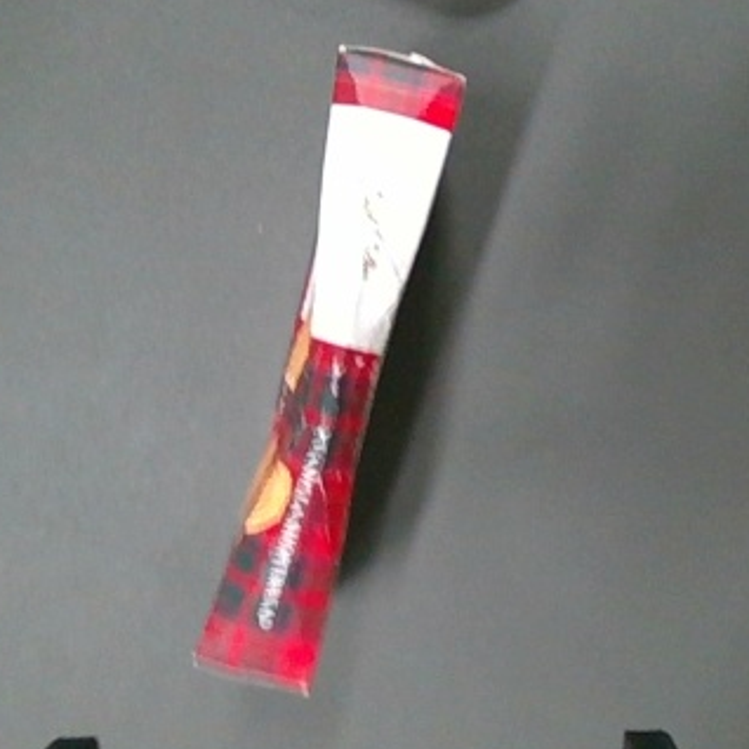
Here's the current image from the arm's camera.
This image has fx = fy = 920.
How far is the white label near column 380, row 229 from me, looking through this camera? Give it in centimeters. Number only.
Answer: 28.1
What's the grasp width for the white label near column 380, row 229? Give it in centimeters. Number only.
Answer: 3.2
